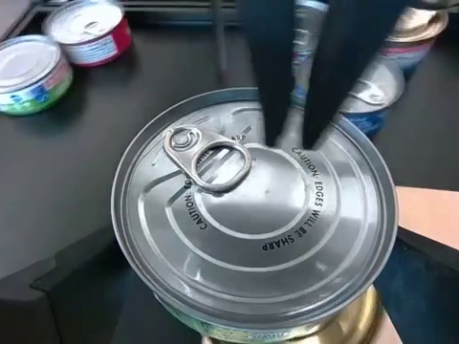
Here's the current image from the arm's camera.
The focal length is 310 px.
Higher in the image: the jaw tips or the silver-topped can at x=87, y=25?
the silver-topped can at x=87, y=25
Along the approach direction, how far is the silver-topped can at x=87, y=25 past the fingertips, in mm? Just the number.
271
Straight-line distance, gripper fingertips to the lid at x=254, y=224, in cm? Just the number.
2.8
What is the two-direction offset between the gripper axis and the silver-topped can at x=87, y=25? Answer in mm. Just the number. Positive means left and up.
[+157, +94]
